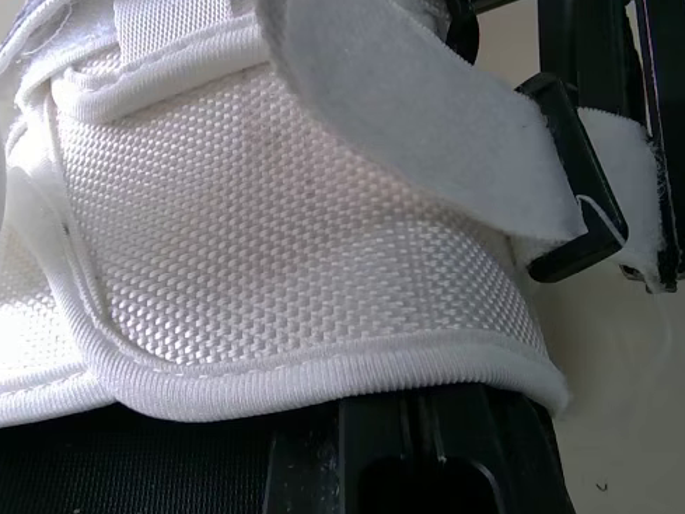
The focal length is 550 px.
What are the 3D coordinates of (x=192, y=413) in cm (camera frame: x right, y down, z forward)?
(-1.8, 1.9, 6.6)

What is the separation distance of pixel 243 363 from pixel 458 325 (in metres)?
0.03

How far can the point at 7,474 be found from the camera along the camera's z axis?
0.08 metres

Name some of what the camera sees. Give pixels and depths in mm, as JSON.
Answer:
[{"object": "sandal", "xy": [276, 238], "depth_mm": 68}]

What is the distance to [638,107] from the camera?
97 millimetres

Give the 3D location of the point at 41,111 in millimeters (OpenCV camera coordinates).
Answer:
(-50, -24, 89)

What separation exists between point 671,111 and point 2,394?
11.4 centimetres

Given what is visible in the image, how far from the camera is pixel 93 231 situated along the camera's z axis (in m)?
0.08

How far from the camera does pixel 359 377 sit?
0.199 feet

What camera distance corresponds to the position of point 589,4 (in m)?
0.10

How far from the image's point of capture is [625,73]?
0.319 feet

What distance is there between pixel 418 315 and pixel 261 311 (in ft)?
0.06

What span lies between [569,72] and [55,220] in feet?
0.29

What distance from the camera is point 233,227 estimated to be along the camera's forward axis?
0.07 metres

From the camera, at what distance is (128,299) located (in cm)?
7.1
